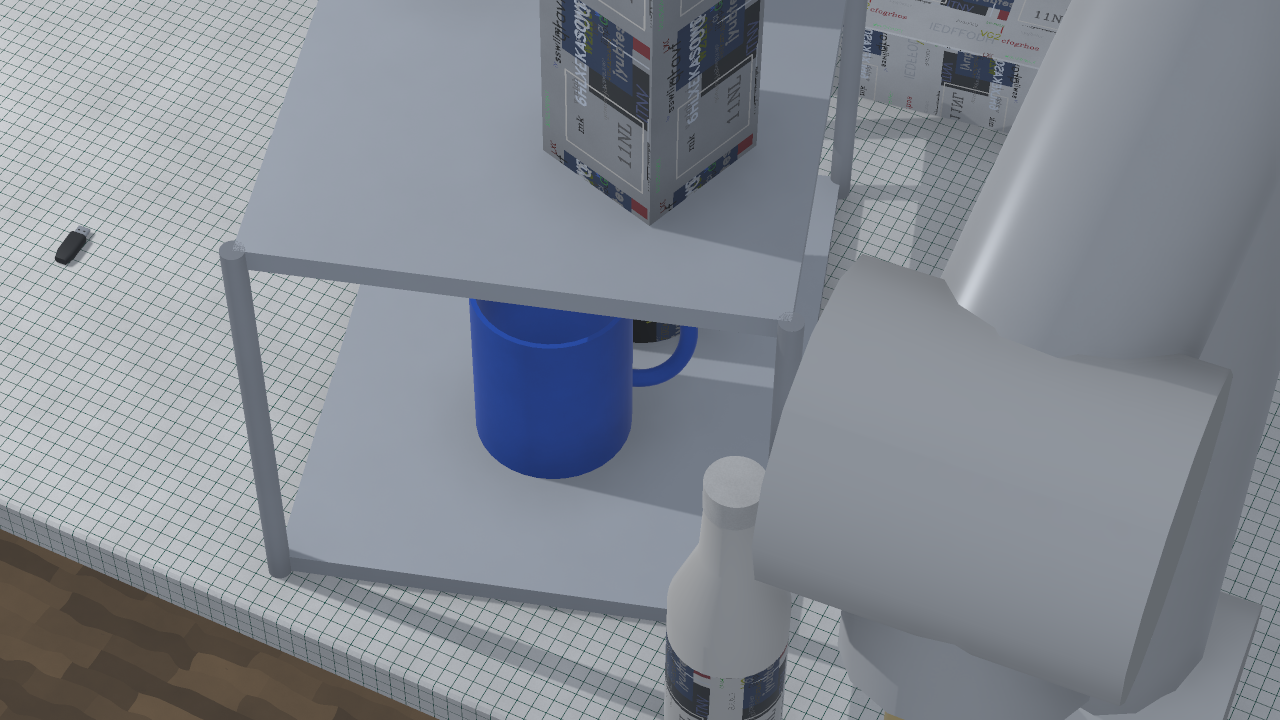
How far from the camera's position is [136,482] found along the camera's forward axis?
1.580 metres

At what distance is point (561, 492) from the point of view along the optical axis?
1562mm

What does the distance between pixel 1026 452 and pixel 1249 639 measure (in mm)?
527

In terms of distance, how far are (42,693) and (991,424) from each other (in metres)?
1.649

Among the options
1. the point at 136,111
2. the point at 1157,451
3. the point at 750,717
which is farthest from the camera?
the point at 136,111

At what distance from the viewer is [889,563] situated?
0.848 meters

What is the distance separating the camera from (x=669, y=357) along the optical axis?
5.331 ft

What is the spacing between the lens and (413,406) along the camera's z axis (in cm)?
160.0

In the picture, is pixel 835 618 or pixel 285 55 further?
pixel 285 55

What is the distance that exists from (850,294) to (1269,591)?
746 mm

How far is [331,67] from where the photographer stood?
1.426m

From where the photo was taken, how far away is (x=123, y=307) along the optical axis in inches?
65.46

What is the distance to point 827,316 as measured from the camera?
0.855m

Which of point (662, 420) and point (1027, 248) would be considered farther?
point (662, 420)

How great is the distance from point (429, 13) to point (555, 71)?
0.454 ft

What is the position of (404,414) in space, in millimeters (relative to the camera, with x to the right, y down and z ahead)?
(-133, 31, 1596)

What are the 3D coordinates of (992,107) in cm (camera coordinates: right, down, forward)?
(21.7, -15.6, 174.8)
